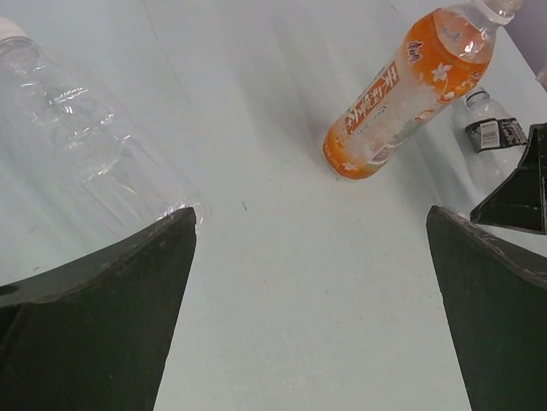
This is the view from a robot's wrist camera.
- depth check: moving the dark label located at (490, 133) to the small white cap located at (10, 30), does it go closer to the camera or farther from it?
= closer
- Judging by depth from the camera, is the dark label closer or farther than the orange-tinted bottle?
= farther
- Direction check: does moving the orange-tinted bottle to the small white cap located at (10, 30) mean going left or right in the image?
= left
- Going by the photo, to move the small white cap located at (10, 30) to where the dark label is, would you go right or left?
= right
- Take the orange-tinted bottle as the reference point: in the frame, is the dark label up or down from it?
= down
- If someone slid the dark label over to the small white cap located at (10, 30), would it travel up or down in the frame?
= up
